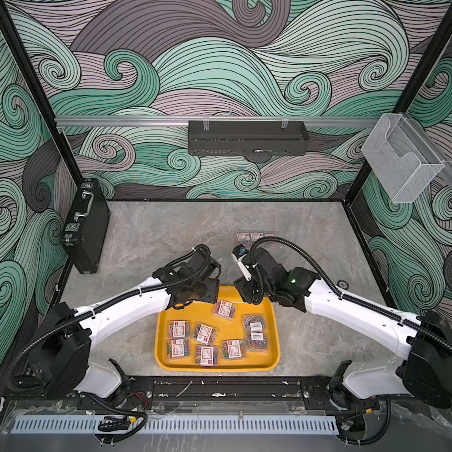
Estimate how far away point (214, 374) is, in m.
0.784
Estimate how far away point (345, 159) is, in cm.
112.6
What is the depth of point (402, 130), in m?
0.901
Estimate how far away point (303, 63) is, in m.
0.846
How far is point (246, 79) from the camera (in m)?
0.879
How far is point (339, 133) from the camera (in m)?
1.026
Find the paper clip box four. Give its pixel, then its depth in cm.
(178, 330), 84.0 cm
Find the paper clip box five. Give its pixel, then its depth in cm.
(203, 333), 83.0 cm
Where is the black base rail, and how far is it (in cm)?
(146, 395), 74.1 cm
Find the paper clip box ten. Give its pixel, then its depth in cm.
(255, 341), 82.7 cm
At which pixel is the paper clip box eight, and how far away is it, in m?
(234, 349), 0.804 m
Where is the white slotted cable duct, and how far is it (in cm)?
(172, 425), 70.7 cm
